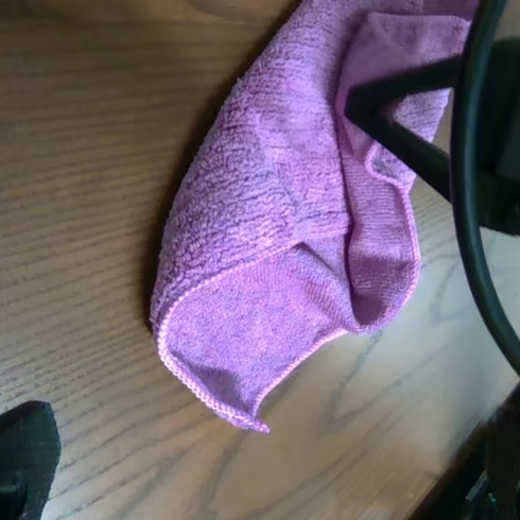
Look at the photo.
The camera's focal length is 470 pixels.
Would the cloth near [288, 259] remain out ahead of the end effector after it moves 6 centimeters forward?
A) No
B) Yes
B
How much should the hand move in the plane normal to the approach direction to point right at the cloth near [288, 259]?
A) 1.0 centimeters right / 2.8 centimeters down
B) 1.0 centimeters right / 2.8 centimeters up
A
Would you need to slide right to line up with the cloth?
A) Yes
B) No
A
